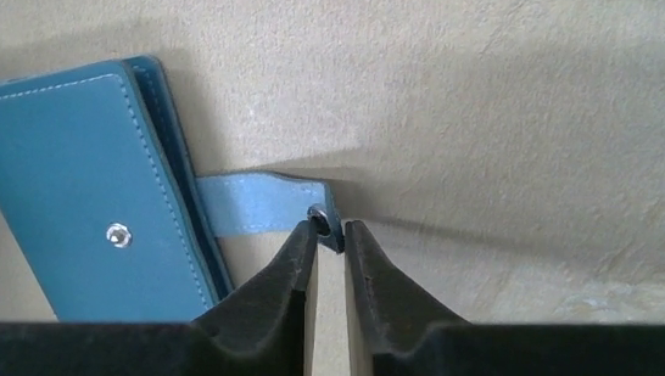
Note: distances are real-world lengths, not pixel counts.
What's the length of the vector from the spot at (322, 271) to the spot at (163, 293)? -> About 5.2 cm apart.
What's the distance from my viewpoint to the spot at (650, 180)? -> It's about 13.1 cm away.
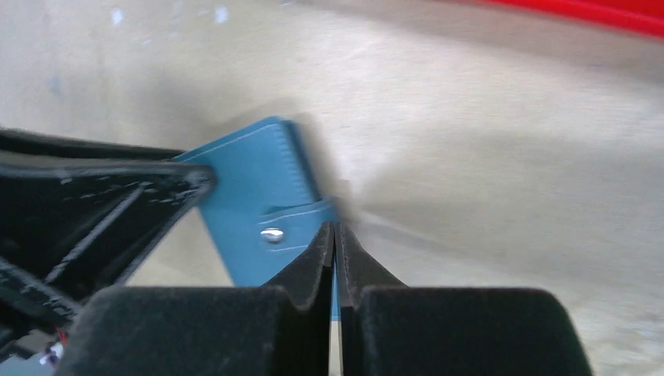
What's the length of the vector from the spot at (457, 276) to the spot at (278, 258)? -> About 8.7 cm apart.
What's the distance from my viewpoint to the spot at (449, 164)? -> It's about 14.1 cm away.
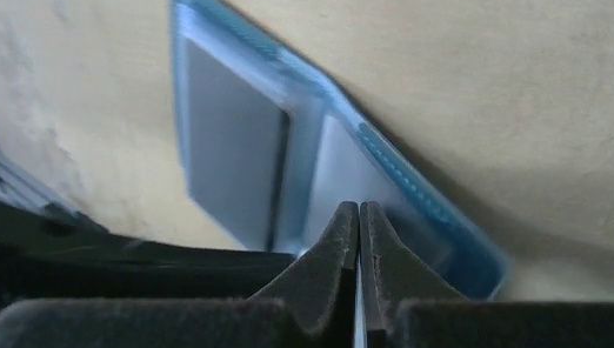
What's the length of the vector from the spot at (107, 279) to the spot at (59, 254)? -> About 1.6 cm apart.
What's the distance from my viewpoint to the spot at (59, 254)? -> It's about 15.7 cm away.
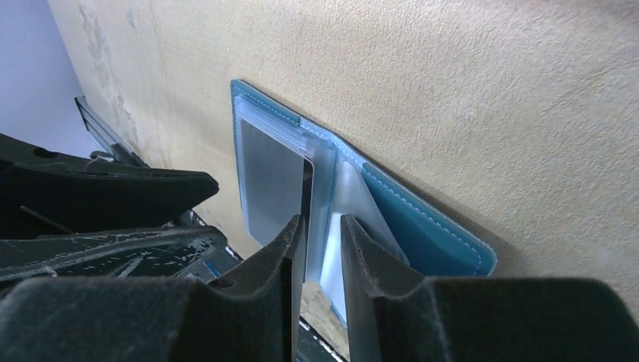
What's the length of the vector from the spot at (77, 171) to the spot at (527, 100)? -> About 18.7 cm apart.
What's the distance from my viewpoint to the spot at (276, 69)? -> It's about 15.8 cm away.
